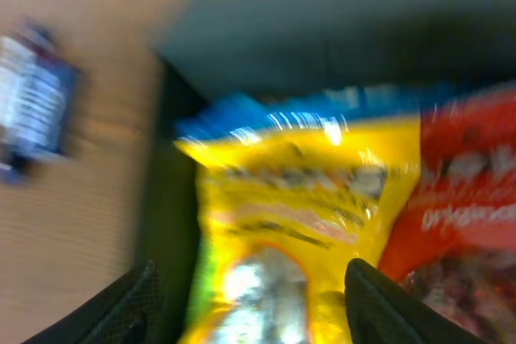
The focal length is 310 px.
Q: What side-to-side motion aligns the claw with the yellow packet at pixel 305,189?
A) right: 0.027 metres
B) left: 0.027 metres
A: A
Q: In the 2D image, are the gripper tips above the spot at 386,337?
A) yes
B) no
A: A
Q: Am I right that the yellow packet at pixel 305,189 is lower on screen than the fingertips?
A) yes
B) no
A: B
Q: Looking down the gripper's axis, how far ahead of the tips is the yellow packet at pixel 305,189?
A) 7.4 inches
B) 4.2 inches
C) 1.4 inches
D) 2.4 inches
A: D
